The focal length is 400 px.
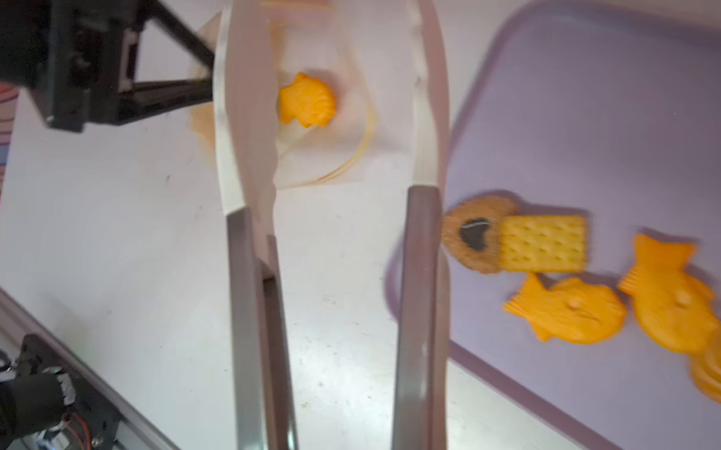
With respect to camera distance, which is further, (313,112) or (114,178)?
(114,178)

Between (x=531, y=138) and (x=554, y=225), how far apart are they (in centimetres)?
5.8

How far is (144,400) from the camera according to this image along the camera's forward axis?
1.335 ft

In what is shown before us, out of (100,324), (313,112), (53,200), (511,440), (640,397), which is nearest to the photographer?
(640,397)

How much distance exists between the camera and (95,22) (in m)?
0.182

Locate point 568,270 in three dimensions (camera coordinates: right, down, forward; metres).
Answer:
(0.131, 0.028, 0.252)

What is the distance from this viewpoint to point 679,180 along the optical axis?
24.0 cm

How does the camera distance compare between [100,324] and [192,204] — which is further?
[100,324]

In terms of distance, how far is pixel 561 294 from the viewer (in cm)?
24.6

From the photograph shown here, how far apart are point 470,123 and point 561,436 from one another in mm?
206

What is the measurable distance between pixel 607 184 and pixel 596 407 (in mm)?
130

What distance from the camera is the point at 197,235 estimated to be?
1.295ft

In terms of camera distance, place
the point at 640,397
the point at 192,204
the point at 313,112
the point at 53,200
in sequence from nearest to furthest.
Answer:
the point at 640,397, the point at 313,112, the point at 192,204, the point at 53,200

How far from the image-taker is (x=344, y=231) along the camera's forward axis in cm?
32.8

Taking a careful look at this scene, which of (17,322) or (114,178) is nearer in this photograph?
(114,178)

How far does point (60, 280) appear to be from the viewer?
488mm

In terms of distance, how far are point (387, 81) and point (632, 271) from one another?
0.690 feet

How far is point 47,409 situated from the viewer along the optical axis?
1.377ft

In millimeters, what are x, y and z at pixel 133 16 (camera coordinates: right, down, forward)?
(-107, -91, 193)

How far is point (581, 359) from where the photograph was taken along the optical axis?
24.9cm

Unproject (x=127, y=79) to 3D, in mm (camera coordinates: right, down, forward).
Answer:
(-119, -68, 206)

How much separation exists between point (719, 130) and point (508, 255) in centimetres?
12.8
